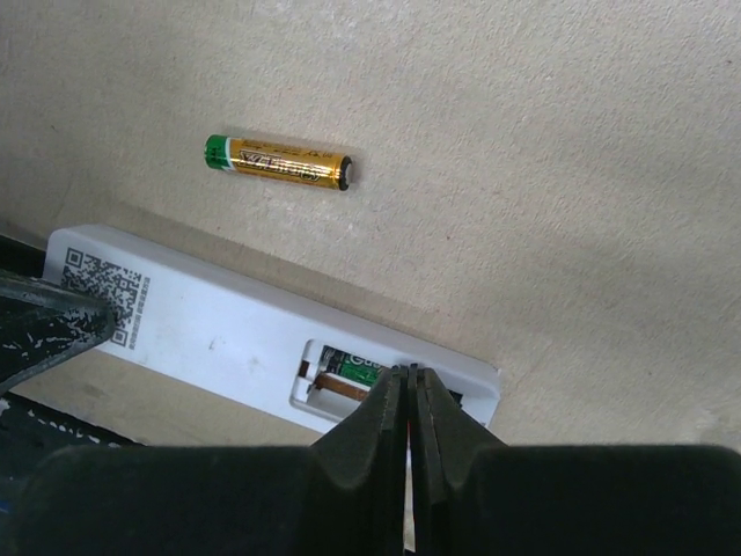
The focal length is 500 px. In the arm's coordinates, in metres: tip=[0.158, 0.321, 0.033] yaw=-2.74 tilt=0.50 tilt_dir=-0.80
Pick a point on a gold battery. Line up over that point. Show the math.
Gold battery: pixel (313, 167)
Spot straight below the gripper: (420, 345)
Gap right in the picture ≈ -0.030 m
Gap up in the picture ≈ 0.057 m
Picture right, in the arm's axes = (cos(yaw), sin(yaw)) = (cos(-2.74), sin(-2.74)) = (-0.920, -0.391)
Picture up, in the arm's axes = (-sin(yaw), cos(yaw)) = (0.391, -0.920)
Move = gap right × picture right + gap up × picture up = -0.030 × (-0.920, -0.391) + 0.057 × (0.391, -0.920) = (0.050, -0.041) m
Target = tip + move = (0.158, 0.321) + (0.050, -0.041) = (0.208, 0.280) m
Distance to move = √(0.050² + (-0.041)²) = 0.065 m
Lined up already (within 0.02 m)? 0.065 ≥ 0.02, so no
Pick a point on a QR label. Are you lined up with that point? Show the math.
QR label: pixel (94, 277)
Spot straight below the gripper: (420, 345)
Gap right in the picture ≈ -0.101 m
Gap up in the picture ≈ 0.023 m
Picture right, in the arm's axes = (cos(yaw), sin(yaw)) = (cos(-2.74), sin(-2.74)) = (-0.920, -0.391)
Picture up, in the arm's axes = (-sin(yaw), cos(yaw)) = (0.391, -0.920)
Move = gap right × picture right + gap up × picture up = -0.101 × (-0.920, -0.391) + 0.023 × (0.391, -0.920) = (0.102, 0.018) m
Target = tip + move = (0.158, 0.321) + (0.102, 0.018) = (0.260, 0.339) m
Distance to move = √(0.102² + 0.018²) = 0.104 m
Lined up (within 0.02 m)? 0.104 ≥ 0.02, so no
